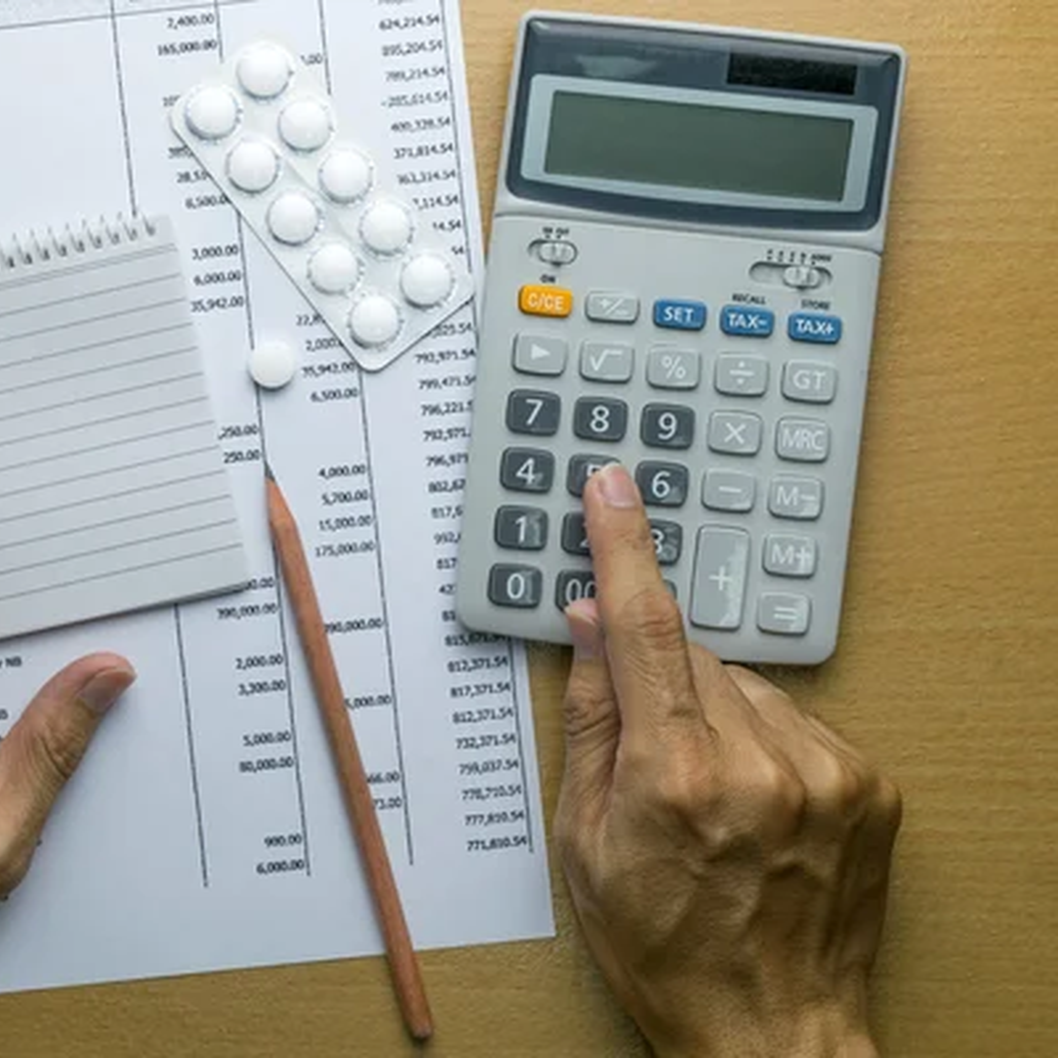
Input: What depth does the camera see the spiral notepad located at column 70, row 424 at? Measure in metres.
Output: 0.730
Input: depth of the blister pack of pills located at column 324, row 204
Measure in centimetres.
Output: 73.7
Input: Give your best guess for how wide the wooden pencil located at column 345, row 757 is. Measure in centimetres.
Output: 0.7
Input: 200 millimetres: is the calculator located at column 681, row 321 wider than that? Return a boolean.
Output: False
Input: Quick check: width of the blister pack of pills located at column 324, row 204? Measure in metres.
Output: 0.038
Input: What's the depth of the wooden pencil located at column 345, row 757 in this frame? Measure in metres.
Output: 0.732
